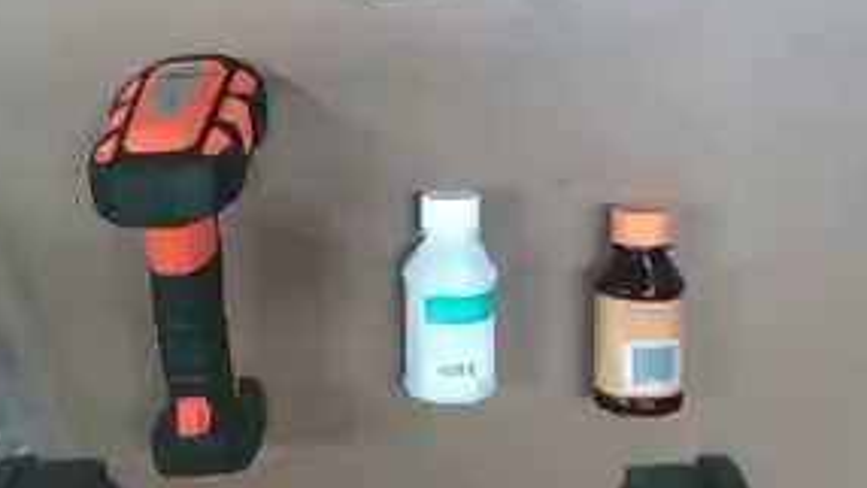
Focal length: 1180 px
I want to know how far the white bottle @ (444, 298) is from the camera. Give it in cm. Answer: About 55.8 cm.
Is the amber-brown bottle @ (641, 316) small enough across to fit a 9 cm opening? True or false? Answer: True.
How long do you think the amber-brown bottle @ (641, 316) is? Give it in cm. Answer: About 9.9 cm.
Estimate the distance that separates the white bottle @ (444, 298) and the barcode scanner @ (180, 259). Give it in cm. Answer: About 12.8 cm.
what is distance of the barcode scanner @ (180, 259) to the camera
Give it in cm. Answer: About 50.5 cm.
